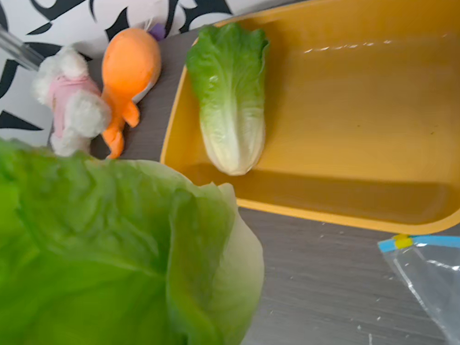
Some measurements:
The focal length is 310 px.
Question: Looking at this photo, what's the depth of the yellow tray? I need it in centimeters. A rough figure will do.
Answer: 37

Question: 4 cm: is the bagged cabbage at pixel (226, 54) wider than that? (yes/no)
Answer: yes

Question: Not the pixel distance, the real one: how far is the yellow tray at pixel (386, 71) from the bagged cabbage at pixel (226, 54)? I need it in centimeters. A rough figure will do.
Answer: 19

